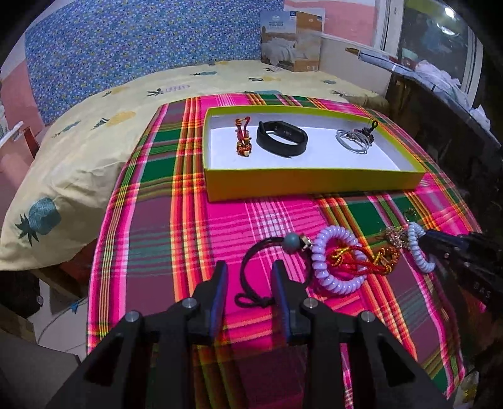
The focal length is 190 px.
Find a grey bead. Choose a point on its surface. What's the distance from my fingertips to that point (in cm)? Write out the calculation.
Where the fingertips would meet: at (248, 266), depth ≈ 13.1 cm
Grey bead: at (290, 244), depth ≈ 13.3 cm
Forward = object depth - fingertip depth = 13.3 - 13.1 = 0.2 cm
Right of the fingertips ≈ 3.0 cm
Down from the fingertips ≈ -1.4 cm
Distance = sqrt(forward^2 + right^2 + down^2) = sqrt(0.2^2 + 3.0^2 + (-1.4)^2) = 3.3 cm
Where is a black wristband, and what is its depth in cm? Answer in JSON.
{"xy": [283, 130], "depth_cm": 23.0}
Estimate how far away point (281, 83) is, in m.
0.748
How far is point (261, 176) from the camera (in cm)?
14.8
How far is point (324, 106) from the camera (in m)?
0.354
